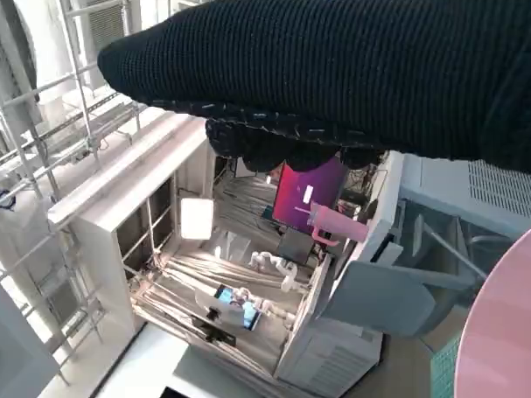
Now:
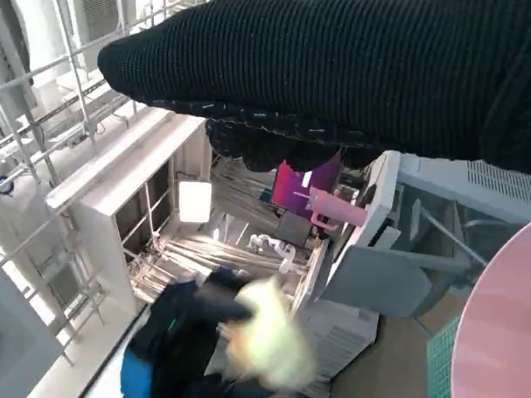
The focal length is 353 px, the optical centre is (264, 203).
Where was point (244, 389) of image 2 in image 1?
moved
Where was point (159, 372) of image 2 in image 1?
moved
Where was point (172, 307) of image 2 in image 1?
moved
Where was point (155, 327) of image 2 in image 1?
moved
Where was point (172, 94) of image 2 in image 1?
on the gripper
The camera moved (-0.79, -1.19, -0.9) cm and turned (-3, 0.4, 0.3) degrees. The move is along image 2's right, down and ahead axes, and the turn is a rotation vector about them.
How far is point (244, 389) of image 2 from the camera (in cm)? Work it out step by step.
Match in image 1: it moved, so can't triangulate
Depth by eye ~ 25.7 cm
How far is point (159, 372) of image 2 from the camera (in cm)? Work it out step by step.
Match in image 1: it moved, so can't triangulate
Depth by eye ~ 23.9 cm
